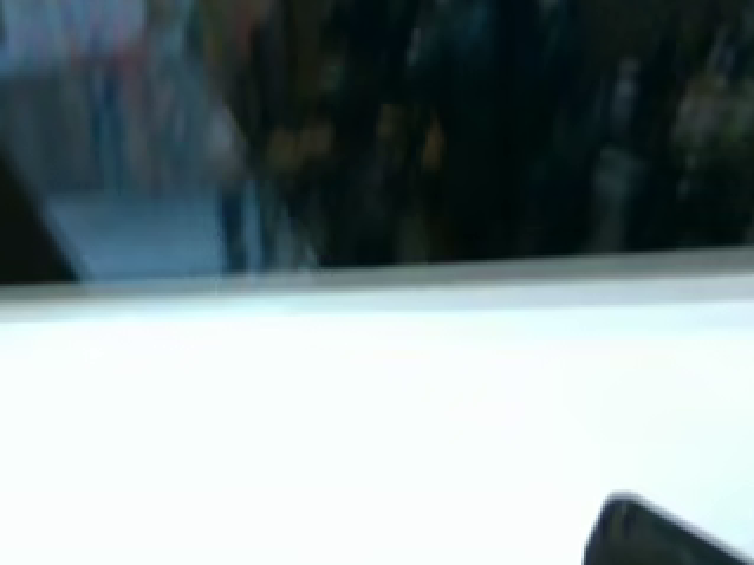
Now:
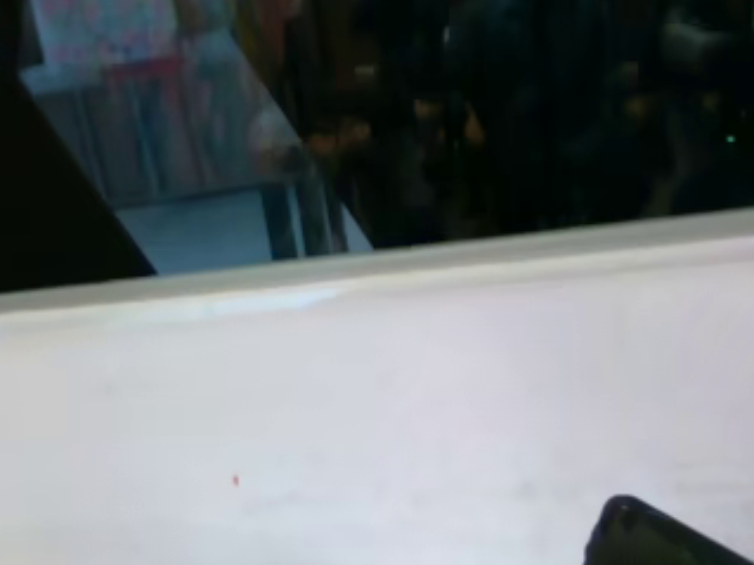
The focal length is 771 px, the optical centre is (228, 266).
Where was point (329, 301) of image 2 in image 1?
[275, 321]
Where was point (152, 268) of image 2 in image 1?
[91, 273]
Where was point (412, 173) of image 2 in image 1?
[367, 192]
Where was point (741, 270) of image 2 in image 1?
[691, 311]
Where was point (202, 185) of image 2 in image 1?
[148, 191]
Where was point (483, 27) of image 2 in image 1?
[447, 45]
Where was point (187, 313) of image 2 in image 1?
[126, 326]
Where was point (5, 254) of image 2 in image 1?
out of view
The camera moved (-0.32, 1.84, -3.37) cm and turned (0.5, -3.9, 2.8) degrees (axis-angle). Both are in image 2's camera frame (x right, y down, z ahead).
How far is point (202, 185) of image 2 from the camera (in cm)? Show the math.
Match in image 1: (148, 191)
Lens distortion: small
Without the rotation = (148, 191) rotated by (-0.5, 3.9, -2.8) degrees = (197, 201)
Shift in y = 201 - 185 = 16 px
Pixels from centre = 201 - 266 = -65 px
Depth = (focal length * move down - pixels from centre * move ahead) / shift = (771 * 1.84 - (-65) * (-3.37)) / 16 = (1418.64 - 219.05) / 16 = 1199.59 / 16 = 75.0 cm
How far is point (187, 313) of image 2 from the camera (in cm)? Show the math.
Match in image 1: (126, 326)
Lens distortion: small
Without the rotation = (126, 326) rotated by (-0.5, 3.9, -2.8) degrees = (182, 336)
Shift in y = 336 - 313 = 23 px
Pixels from centre = 336 - 266 = 70 px
Depth = (focal length * move down - pixels from centre * move ahead) / shift = (771 * 1.84 - 70 * (-3.37)) / 23 = (1418.64 - (-235.9)) / 23 = 1654.54 / 23 = 71.9 cm
